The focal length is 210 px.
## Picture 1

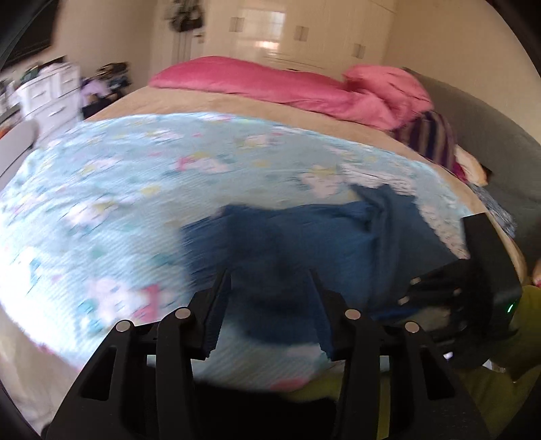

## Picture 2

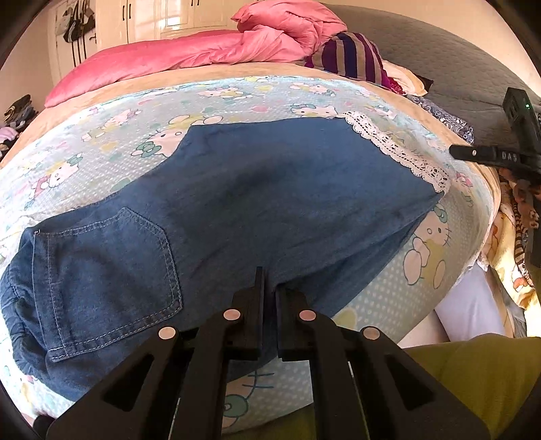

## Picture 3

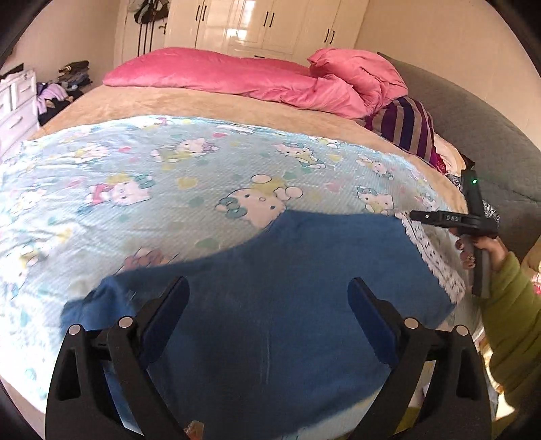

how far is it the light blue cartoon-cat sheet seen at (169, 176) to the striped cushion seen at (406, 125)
1004 millimeters

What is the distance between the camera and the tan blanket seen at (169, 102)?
562 millimeters

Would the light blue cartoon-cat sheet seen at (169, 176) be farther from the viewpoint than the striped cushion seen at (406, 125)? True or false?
False

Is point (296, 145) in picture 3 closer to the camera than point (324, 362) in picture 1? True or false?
False

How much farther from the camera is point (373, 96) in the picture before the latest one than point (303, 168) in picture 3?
112 millimeters

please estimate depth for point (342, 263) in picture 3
242 millimeters

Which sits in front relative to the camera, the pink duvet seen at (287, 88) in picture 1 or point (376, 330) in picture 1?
Point (376, 330) in picture 1

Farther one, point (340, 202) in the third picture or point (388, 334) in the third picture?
Point (340, 202) in the third picture

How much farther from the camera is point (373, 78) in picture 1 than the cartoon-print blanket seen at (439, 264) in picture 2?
573 millimeters

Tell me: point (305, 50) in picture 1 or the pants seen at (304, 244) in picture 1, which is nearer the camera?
The pants seen at (304, 244) in picture 1

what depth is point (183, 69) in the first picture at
889 millimeters

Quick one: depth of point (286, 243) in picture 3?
244 millimeters

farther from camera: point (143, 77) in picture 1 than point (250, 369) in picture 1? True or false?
True

